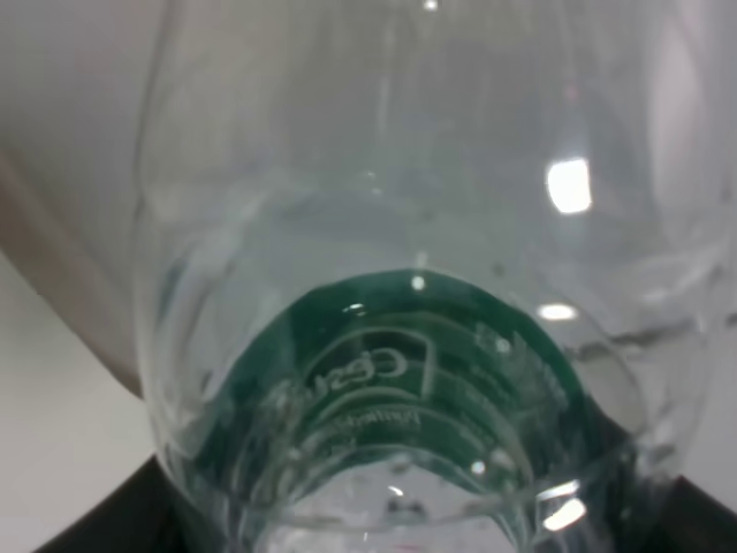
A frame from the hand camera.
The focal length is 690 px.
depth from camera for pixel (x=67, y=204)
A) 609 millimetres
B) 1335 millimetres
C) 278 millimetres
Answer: C
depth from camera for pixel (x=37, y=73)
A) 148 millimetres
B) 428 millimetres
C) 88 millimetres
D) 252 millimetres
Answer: D
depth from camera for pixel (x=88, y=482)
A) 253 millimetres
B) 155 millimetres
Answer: A
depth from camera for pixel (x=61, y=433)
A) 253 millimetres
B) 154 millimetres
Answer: A
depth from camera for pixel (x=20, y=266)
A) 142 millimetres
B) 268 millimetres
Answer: B
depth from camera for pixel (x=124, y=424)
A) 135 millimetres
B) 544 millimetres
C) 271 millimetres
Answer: C
